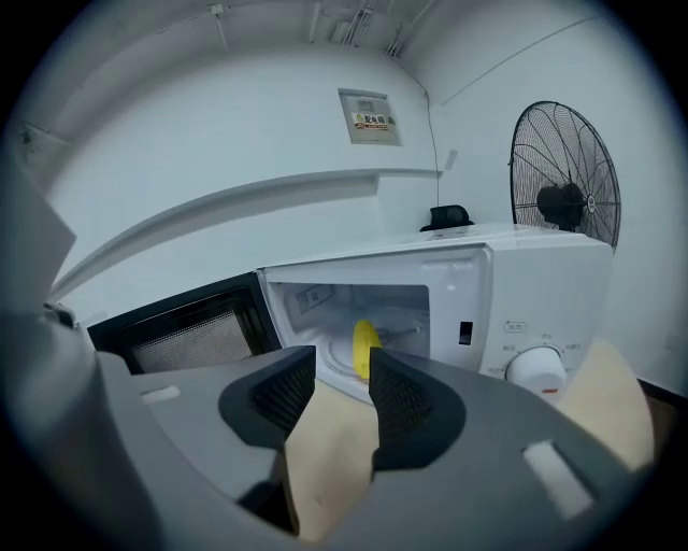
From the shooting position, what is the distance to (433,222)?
1169 millimetres

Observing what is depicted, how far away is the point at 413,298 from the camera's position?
16.26 inches

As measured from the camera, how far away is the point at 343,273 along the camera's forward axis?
177mm

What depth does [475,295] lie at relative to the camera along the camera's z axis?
9.9 centimetres

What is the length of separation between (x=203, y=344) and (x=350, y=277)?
30.8cm

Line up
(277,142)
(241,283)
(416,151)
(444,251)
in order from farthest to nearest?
(416,151)
(277,142)
(241,283)
(444,251)

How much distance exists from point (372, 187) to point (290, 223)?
705 mm

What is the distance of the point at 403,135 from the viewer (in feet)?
3.58

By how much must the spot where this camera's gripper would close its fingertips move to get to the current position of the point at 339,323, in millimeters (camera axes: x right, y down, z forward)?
(-8, 96, 343)

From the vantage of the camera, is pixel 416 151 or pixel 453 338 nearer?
pixel 453 338

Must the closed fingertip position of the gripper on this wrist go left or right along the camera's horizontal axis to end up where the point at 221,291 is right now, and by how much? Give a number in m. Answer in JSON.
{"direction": "left", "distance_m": 0.214}

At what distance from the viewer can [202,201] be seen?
81.6 centimetres

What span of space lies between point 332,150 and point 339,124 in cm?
24.0

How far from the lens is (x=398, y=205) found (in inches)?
47.48

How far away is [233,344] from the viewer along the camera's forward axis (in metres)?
0.28

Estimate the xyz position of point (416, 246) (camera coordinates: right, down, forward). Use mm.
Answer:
(58, -19, 125)

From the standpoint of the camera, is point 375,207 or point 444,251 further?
point 375,207

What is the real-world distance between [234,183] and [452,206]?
1.63m

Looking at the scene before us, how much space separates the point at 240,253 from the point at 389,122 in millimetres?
1576

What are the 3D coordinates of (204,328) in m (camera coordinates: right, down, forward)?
(-0.258, 0.107, 0.237)

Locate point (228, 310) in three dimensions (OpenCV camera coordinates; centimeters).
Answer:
(-22.1, 7.5, 26.7)

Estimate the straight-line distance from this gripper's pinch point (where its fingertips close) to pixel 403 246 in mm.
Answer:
96

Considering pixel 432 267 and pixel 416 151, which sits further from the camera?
pixel 416 151

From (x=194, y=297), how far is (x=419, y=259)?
1.103ft

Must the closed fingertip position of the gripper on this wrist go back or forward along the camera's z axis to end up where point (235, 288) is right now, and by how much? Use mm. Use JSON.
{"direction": "forward", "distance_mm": 162}

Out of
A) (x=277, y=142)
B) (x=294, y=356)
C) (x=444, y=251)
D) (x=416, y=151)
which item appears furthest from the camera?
(x=416, y=151)

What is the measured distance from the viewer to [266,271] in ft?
0.97
